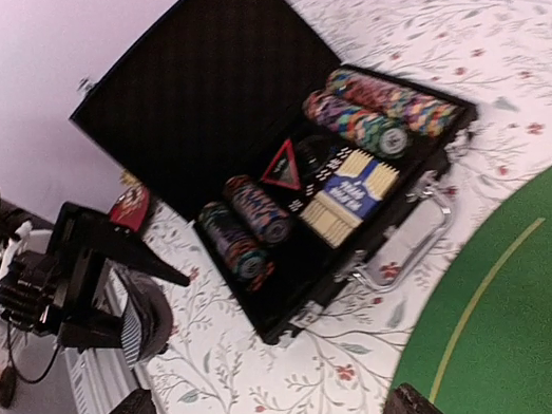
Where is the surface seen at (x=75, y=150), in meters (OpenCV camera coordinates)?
(-0.414, -0.121, 0.661)

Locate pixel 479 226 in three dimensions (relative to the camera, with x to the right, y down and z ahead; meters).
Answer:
(0.172, 0.015, 0.271)

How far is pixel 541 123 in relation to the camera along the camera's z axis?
27.7 cm

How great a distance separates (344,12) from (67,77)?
1.787 feet

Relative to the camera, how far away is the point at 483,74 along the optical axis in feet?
1.138

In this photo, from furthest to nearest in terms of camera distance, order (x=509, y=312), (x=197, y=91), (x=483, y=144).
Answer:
(x=197, y=91) > (x=483, y=144) > (x=509, y=312)

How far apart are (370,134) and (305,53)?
0.171m

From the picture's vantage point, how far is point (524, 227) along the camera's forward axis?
0.806 ft

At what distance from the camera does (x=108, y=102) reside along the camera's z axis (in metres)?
0.389

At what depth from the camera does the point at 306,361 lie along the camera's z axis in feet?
0.983

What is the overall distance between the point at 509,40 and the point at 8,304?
529mm

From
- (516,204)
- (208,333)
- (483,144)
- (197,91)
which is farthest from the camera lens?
(197,91)

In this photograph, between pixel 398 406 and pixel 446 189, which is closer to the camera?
pixel 398 406

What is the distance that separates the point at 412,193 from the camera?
299 millimetres

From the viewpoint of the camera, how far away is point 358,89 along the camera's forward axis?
15.28 inches

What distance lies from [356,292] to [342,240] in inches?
1.89

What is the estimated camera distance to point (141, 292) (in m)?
0.192

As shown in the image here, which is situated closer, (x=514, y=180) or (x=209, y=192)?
(x=514, y=180)

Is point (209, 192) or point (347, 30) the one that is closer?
point (209, 192)

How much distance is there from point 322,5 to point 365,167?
49.5 cm

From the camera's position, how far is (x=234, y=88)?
1.419ft

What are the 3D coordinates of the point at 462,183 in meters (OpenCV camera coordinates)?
(0.172, -0.023, 0.301)

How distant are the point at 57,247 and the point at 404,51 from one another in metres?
0.466
